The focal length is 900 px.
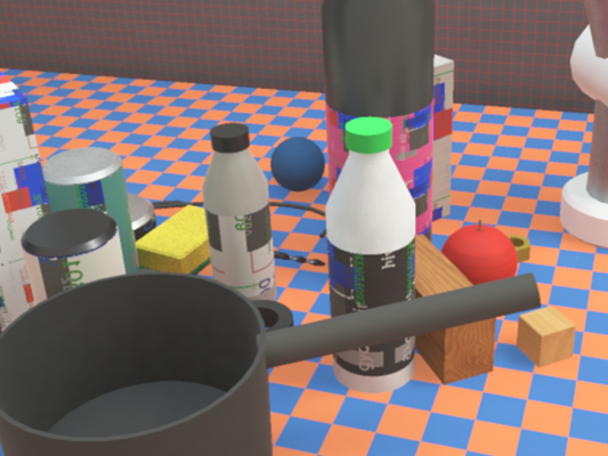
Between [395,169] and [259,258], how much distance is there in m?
0.18

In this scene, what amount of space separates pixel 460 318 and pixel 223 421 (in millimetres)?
152

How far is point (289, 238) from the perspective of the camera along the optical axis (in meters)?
0.85

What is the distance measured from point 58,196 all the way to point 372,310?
0.973ft

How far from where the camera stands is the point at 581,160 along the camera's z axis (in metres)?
0.96

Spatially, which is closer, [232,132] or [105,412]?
[105,412]

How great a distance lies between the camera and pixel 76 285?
61.6 cm

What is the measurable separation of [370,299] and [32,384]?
23.2 centimetres

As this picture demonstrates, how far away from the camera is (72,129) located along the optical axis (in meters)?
1.12

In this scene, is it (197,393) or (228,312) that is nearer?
(228,312)

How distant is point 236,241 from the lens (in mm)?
710

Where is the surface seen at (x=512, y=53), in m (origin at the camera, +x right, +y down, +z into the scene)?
(0.259, -0.217, 1.108)

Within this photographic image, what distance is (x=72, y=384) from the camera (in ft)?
2.08

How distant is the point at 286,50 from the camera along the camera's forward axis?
1.21m

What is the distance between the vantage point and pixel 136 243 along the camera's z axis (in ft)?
2.62

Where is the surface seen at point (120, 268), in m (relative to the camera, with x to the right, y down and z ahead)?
(-0.130, 0.029, 0.641)
